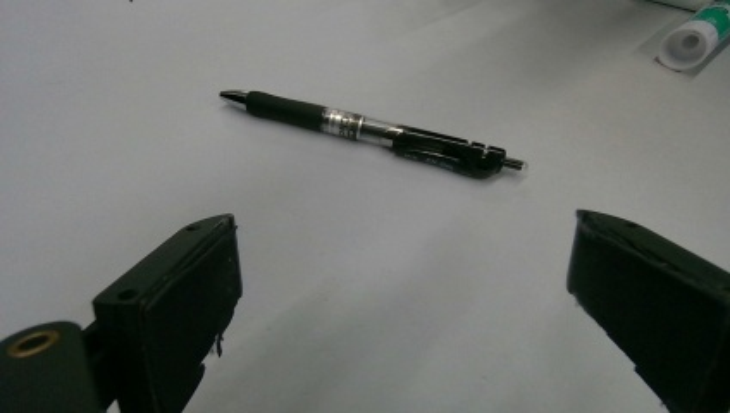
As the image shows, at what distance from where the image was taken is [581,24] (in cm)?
26.3

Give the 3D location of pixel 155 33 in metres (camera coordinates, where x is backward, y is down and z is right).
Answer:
(-0.227, -0.106, -0.128)

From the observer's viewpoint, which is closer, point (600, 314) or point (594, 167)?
point (600, 314)

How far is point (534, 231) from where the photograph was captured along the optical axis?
0.510ft

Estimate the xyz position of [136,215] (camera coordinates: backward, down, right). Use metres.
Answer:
(-0.150, 0.004, -0.092)

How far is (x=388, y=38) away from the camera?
0.236m

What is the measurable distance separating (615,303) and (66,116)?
23.3cm

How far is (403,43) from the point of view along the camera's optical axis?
0.234 meters

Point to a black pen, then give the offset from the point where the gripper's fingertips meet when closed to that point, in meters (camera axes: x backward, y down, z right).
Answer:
(365, 133), offset (-0.062, -0.042, -0.009)

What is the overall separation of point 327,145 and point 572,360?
0.428 ft

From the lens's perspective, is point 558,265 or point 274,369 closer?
point 274,369

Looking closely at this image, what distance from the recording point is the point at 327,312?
5.14 inches

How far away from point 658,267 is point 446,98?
0.153 meters

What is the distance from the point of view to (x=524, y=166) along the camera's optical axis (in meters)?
0.172

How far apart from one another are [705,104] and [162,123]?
298 millimetres

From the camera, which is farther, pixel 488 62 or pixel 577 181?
pixel 488 62

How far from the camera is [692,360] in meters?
0.063

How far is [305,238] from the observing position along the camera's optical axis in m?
0.148
